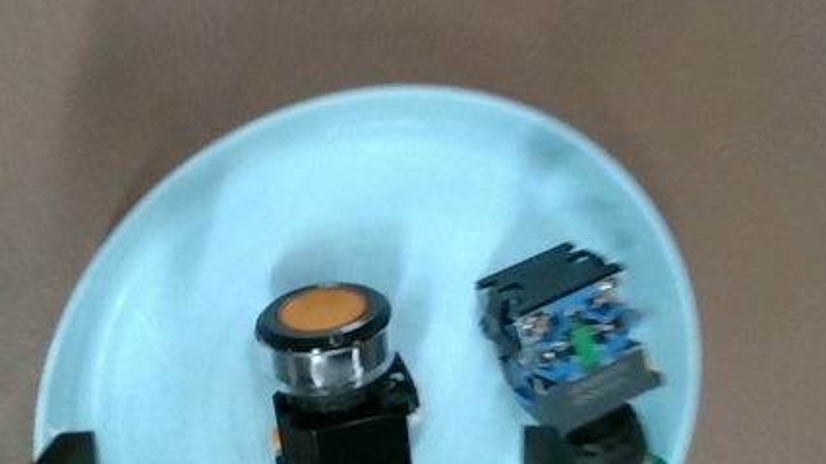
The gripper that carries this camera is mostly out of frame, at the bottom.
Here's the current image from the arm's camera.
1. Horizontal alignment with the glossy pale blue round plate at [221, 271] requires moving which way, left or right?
I'd say left.
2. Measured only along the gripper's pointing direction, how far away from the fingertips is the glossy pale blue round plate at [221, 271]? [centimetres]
Close to 4.0 centimetres.
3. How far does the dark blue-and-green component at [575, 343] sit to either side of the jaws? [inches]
Looks like 2.6 inches to the right.
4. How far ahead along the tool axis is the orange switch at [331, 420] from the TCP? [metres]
About 0.020 metres along the axis.
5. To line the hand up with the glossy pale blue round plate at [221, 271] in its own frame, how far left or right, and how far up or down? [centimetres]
Go 2.8 centimetres to the left and 3.0 centimetres up.
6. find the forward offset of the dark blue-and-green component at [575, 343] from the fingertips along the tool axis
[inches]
It's 1.4 inches.
